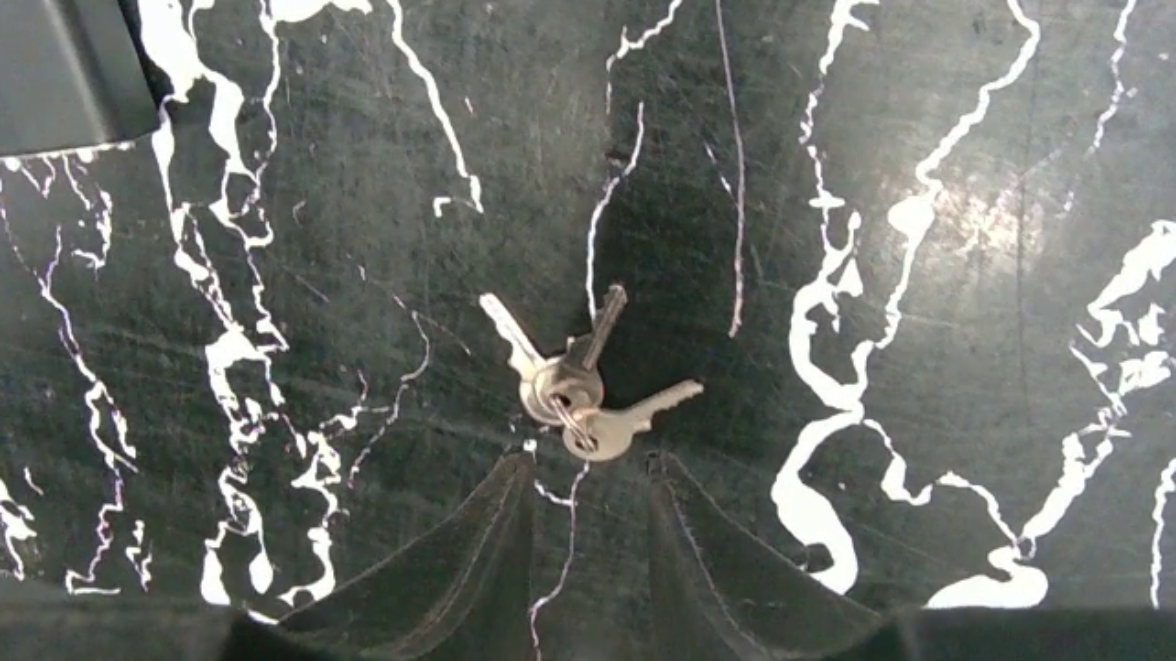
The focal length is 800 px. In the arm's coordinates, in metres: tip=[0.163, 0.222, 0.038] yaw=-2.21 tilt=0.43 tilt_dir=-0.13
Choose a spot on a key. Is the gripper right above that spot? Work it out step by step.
Key: pixel (599, 438)
Spot straight below the gripper: (582, 403)
Gap right in the picture ≈ 0.003 m
Gap up in the picture ≈ -0.009 m
Picture right, in the arm's axes = (cos(yaw), sin(yaw)) = (cos(-2.21), sin(-2.21)) = (-0.597, -0.803)
Picture up, in the arm's axes = (-sin(yaw), cos(yaw)) = (0.803, -0.597)
Move = gap right × picture right + gap up × picture up = 0.003 × (-0.597, -0.803) + (-0.009) × (0.803, -0.597) = (-0.009, 0.003) m
Target = tip + move = (0.163, 0.222) + (-0.009, 0.003) = (0.154, 0.225) m
Length of the move = √((-0.009)² + 0.003²) = 0.009 m
Lined up (within 0.02 m)? 0.009 < 0.02, so yes
